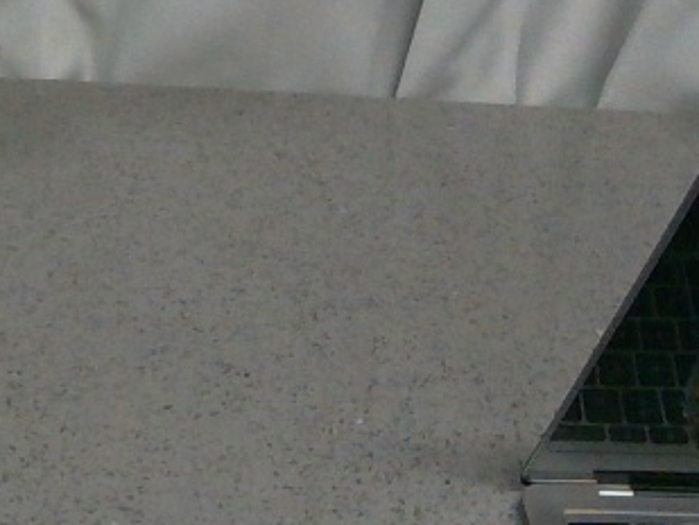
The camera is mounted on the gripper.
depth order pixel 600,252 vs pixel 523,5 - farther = pixel 523,5
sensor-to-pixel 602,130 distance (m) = 0.711
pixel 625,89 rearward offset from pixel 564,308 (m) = 0.201
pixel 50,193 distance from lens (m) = 0.543
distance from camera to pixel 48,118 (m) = 0.616
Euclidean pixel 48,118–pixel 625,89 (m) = 0.442
